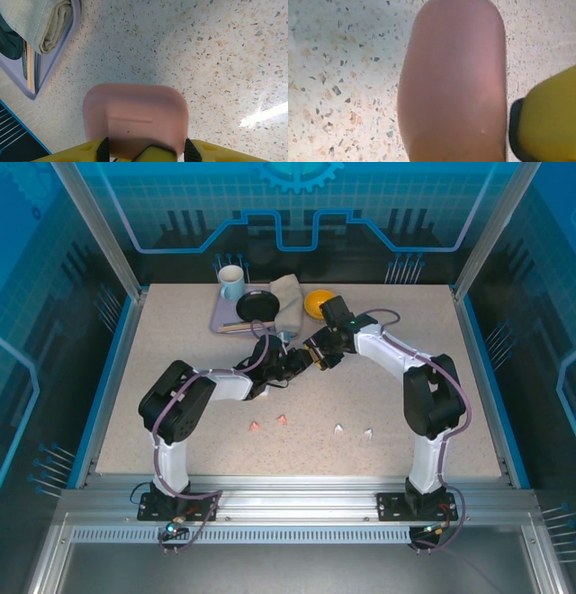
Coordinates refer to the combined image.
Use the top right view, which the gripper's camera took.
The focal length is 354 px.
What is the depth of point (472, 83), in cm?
6.3
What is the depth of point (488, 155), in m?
0.067
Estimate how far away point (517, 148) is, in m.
0.066
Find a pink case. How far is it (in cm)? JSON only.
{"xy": [453, 96], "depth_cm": 6.2}
